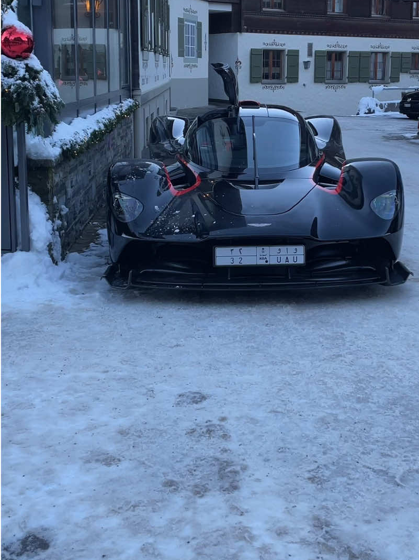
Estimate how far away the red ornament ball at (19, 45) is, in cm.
410.2
